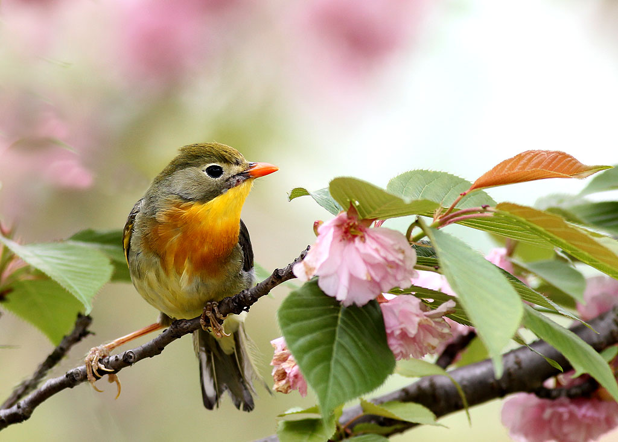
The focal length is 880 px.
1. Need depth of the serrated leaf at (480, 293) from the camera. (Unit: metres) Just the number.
0.305
